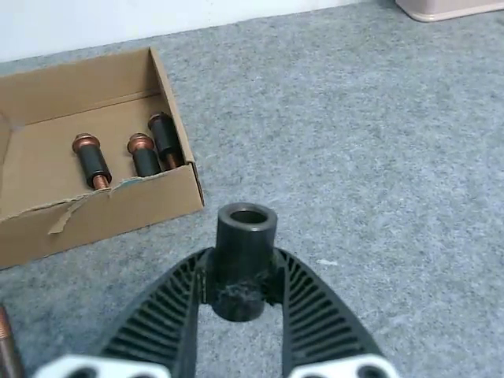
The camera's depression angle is 51 degrees.
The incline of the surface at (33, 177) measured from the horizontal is 1 degree.
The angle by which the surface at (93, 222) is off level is 86 degrees.
